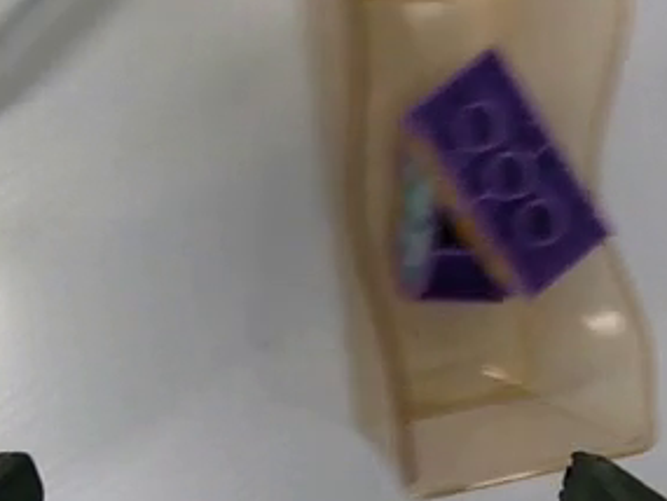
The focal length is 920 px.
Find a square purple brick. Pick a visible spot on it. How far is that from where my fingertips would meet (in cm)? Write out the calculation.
Where the fingertips would meet: pixel (269, 479), depth ≈ 14.9 cm
Square purple brick: pixel (511, 190), depth ≈ 25.2 cm
Ahead = object depth - fingertip depth = 25.2 - 14.9 = 10.3 cm
Right of the fingertips ≈ 6.2 cm
Down from the fingertips ≈ -6.7 cm
Straight-line distance = √(ahead² + right² + down²) = √(10.3² + 6.2² + (-6.7)²) = 13.8 cm
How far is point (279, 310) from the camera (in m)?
0.310
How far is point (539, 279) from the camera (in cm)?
25.8
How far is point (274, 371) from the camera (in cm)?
31.3
